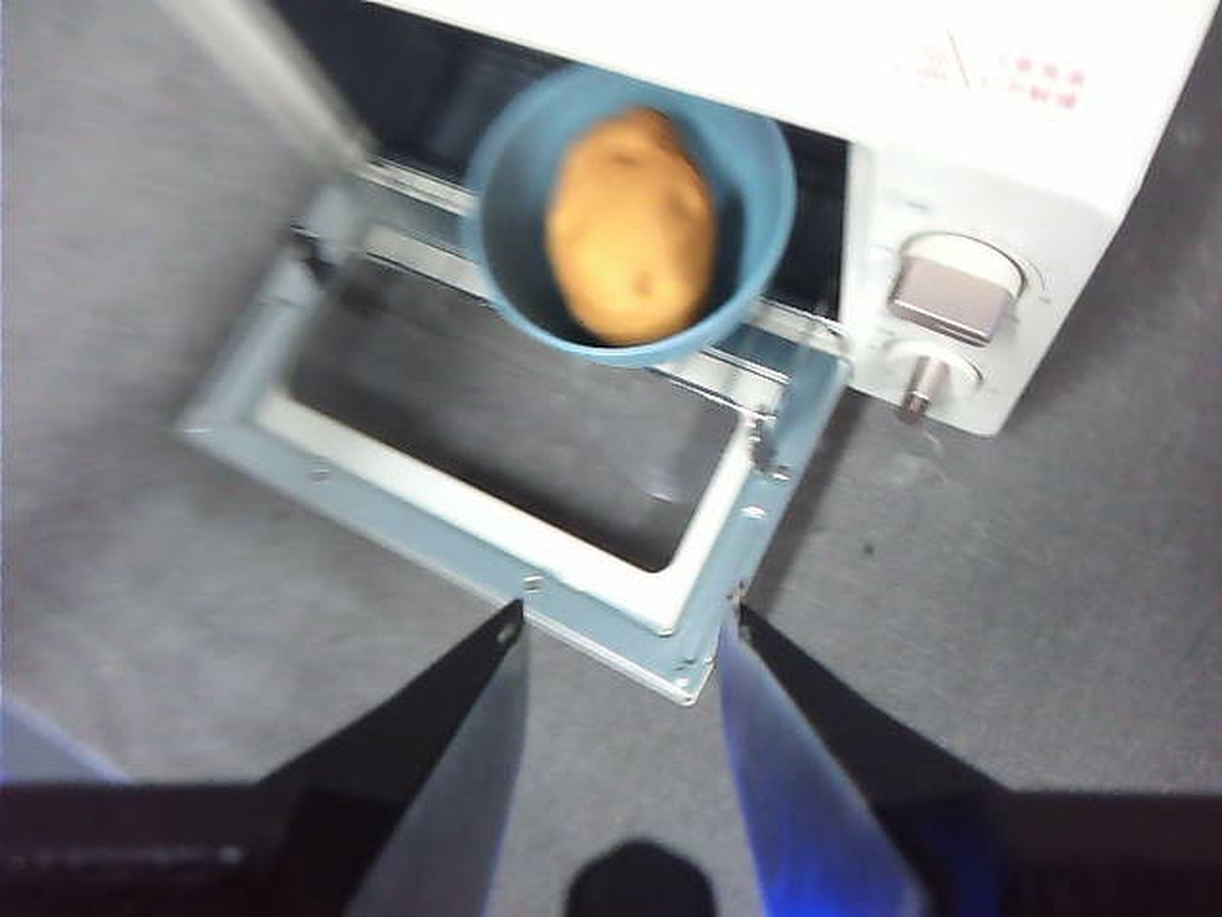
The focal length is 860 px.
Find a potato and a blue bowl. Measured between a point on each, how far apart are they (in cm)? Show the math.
Potato: pixel (631, 214), depth: about 31.0 cm
Blue bowl: pixel (739, 151), depth: about 31.9 cm
Difference in the image plane: about 4.8 cm
Depth difference = 31.9 - 31.0 = 0.9 cm
Distance = sqrt(difference in the image plane^2 + depth difference^2) = sqrt(4.8^2 + 0.9^2) = 4.9 cm
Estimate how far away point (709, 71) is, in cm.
23.9
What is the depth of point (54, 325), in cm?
53.4
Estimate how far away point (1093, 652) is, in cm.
36.3
